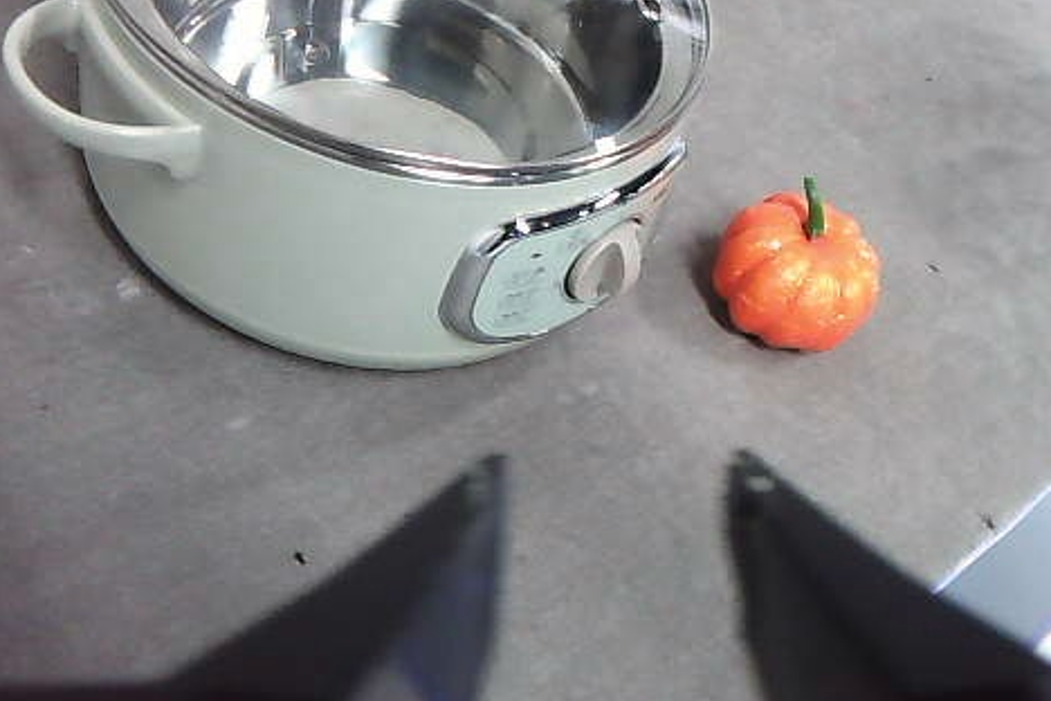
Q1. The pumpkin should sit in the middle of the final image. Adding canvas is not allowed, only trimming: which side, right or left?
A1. left

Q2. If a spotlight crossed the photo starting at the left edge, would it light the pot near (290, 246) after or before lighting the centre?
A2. before

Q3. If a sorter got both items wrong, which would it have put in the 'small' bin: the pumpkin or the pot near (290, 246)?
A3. the pot

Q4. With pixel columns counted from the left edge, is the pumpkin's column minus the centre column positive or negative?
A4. positive

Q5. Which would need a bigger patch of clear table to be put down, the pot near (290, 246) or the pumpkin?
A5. the pot

